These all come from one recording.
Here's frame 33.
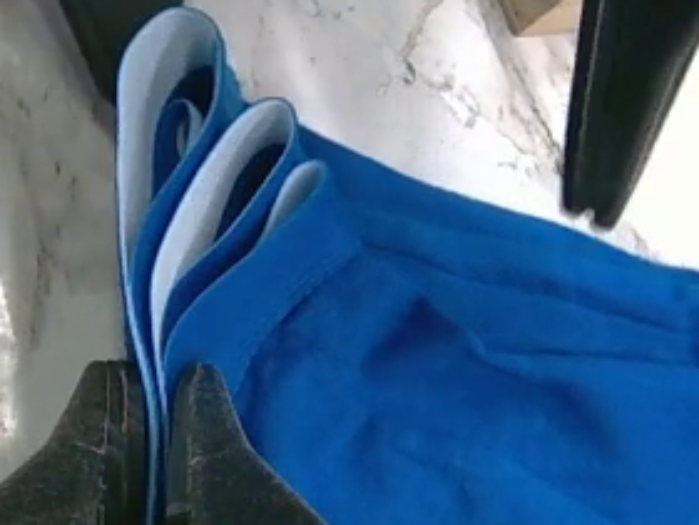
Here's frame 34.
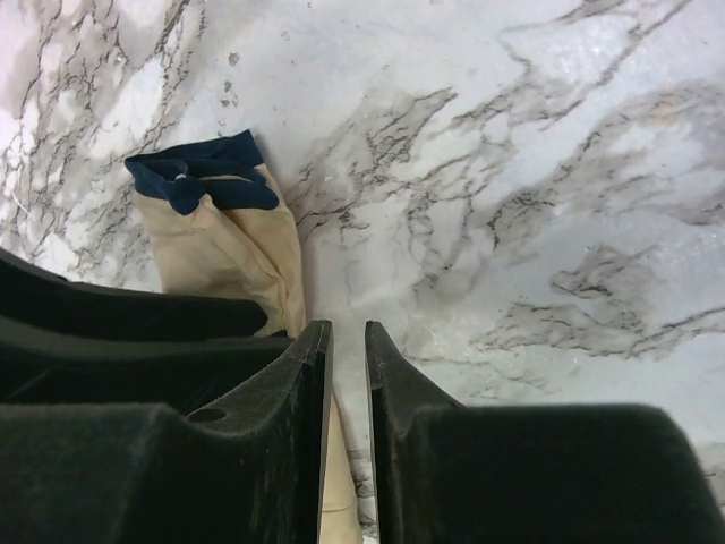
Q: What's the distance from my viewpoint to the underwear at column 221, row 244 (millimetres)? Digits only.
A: 185
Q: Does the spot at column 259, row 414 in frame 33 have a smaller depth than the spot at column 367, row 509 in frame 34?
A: Yes.
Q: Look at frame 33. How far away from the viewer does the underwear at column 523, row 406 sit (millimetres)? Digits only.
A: 190
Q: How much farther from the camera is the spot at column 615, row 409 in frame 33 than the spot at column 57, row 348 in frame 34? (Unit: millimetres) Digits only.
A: 80
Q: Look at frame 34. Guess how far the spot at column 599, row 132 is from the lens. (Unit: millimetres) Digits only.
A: 147
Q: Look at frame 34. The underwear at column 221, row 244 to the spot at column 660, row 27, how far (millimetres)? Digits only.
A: 170
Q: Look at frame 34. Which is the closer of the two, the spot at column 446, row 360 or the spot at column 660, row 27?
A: spot at column 660, row 27
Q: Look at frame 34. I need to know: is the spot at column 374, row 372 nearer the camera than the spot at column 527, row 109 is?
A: Yes.
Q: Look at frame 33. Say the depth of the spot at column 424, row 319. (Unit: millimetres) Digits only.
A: 188
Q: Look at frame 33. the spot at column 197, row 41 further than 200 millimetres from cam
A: No.
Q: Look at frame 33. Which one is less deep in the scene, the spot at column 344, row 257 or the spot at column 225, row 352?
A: spot at column 225, row 352
